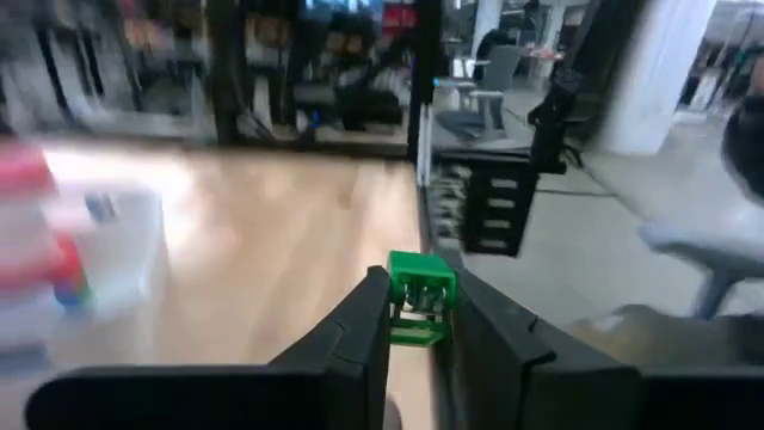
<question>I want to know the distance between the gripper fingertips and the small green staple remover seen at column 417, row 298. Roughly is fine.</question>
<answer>About 1 cm</answer>
